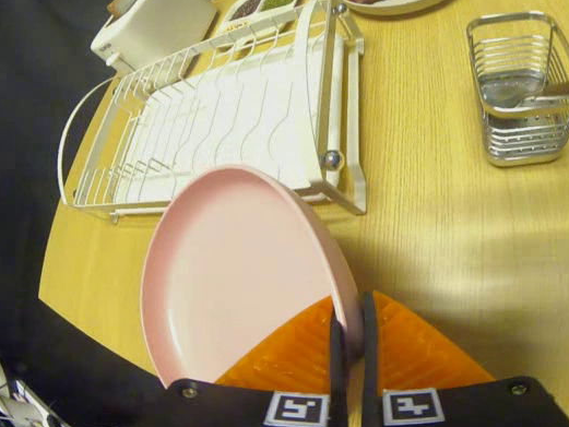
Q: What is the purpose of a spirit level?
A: A spirit level is used to check whether a surface is horizontal or vertical.
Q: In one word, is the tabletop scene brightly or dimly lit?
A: Brightly
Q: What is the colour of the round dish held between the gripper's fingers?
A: The dish is pink.
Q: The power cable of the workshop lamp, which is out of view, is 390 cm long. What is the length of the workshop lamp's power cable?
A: The workshop lamp's power cable is 390 cm long.
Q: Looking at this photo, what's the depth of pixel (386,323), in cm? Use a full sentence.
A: As far as I can tell, pixel (386,323) is 11.9 cm from the camera.
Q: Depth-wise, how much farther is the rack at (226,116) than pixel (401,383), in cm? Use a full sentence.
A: The depth offset of the rack at (226,116) relative to pixel (401,383) is 35.8 cm.
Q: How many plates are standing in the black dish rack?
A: The dish rack is white, not black.
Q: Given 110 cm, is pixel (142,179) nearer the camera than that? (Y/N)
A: Y
